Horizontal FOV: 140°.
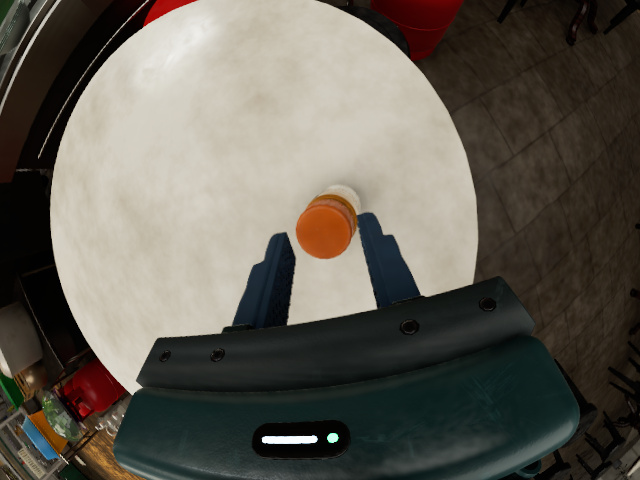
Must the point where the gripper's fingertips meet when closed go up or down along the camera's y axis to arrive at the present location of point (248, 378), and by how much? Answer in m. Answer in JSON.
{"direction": "down", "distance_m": 0.034}

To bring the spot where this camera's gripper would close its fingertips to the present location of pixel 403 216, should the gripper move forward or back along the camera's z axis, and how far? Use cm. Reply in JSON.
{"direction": "forward", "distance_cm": 11.5}

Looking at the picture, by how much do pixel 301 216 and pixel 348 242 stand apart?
3.5cm

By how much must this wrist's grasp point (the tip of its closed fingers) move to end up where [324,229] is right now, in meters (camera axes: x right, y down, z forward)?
(0.000, -0.005, 0.018)

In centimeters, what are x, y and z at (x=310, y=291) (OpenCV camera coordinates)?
(-1.1, 5.9, 29.4)

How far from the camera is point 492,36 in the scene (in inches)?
30.69

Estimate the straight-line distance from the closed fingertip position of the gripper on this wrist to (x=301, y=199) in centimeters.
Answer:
13.3

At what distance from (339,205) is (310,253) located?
38mm

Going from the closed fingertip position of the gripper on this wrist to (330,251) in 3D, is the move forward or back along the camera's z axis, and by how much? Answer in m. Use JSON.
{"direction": "forward", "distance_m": 0.022}

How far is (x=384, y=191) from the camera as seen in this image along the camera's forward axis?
26.6cm

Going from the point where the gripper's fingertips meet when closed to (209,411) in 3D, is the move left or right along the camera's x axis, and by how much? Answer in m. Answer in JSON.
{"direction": "left", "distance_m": 0.028}

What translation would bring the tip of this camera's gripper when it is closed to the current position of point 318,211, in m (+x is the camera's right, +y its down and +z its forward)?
(-0.004, -0.017, 0.015)

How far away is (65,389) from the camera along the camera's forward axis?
3.311 ft

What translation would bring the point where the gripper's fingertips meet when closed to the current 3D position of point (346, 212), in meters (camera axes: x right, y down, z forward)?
(0.015, -0.017, 0.021)

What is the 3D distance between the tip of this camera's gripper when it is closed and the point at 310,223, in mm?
23

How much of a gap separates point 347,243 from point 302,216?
34 mm

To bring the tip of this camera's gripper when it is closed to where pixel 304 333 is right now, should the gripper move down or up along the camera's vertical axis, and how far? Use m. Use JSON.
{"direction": "down", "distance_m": 0.025}

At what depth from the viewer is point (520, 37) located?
748mm

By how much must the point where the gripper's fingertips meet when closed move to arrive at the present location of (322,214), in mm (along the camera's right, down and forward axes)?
(-1, -15, 16)

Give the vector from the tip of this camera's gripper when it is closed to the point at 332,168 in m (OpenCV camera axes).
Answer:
(0.010, -0.074, 0.115)
